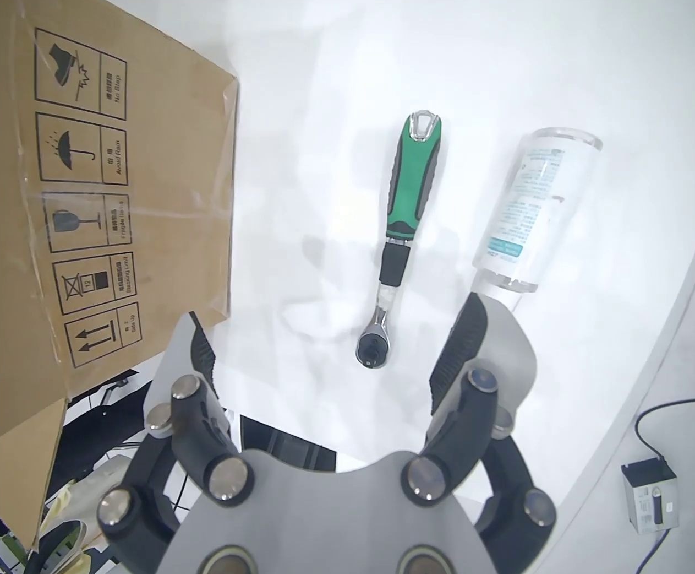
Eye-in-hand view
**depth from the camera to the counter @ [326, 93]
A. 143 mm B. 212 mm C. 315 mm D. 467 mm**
B.

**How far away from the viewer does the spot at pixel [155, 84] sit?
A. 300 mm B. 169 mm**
B.

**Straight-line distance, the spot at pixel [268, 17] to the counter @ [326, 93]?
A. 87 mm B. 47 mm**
A.

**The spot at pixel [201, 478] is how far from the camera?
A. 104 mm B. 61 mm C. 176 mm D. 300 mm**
B.

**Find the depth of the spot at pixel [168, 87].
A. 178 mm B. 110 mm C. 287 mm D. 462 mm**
A.

